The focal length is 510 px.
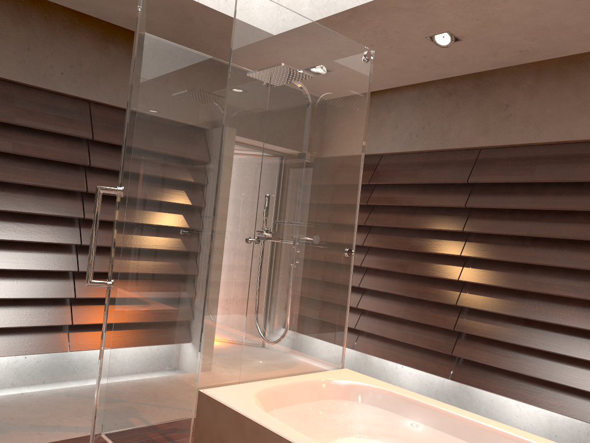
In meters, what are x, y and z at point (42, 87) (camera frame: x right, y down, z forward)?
(-1.73, -0.91, 3.49)

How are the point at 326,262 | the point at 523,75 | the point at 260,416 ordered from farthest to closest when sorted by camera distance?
the point at 523,75, the point at 326,262, the point at 260,416

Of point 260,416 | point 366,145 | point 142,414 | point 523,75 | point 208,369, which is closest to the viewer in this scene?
point 260,416

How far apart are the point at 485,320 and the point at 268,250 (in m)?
2.20

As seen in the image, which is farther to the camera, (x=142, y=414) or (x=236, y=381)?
(x=142, y=414)

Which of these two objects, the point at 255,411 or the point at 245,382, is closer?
the point at 255,411

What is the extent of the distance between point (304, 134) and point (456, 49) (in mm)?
1568

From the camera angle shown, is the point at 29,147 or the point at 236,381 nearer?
the point at 236,381

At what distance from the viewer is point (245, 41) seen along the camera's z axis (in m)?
2.19

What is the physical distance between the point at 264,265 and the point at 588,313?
2.27 m

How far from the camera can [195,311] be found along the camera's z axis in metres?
3.11

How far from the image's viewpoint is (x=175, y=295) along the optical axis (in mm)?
3013

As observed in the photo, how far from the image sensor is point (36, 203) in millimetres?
3448

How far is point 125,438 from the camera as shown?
108 inches

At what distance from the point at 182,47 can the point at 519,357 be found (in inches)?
119

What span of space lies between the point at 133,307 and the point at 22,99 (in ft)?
5.57

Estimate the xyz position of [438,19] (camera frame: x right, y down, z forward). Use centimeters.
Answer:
(83, -117, 297)

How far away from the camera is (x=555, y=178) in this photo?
346 centimetres

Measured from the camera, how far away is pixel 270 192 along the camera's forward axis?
232 cm

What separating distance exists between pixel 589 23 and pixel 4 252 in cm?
381

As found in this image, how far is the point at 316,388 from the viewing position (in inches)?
94.7

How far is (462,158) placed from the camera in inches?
162

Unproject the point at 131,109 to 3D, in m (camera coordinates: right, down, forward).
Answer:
(-0.65, -0.44, 2.03)
